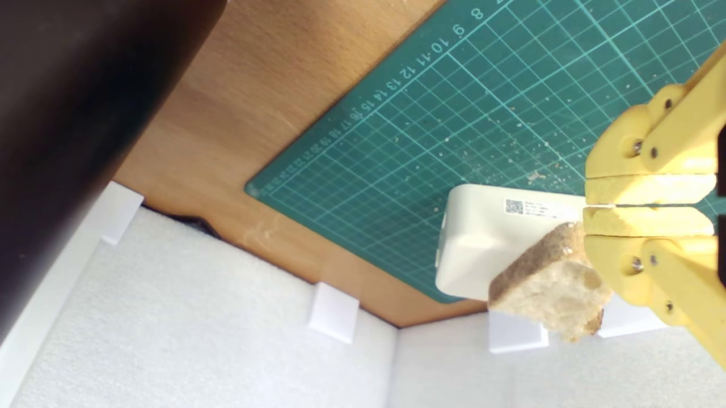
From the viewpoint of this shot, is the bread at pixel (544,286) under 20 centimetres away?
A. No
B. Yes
A

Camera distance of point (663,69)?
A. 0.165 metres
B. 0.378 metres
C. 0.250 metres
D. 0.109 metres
C

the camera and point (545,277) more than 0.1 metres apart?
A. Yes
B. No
A

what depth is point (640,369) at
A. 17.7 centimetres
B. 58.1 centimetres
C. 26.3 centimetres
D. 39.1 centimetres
D

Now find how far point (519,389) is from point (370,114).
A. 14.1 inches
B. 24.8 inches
A

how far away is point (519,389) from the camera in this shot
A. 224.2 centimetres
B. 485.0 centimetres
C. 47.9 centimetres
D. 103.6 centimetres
C

